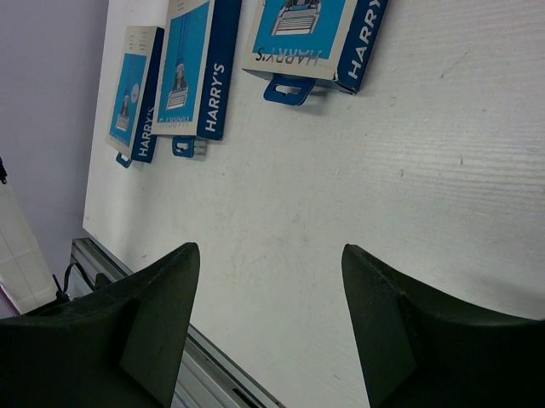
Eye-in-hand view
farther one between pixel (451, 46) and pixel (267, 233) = pixel (267, 233)
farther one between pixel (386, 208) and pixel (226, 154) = pixel (226, 154)
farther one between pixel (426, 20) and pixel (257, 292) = pixel (257, 292)
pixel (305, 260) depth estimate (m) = 0.291
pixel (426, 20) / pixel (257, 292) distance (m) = 0.267
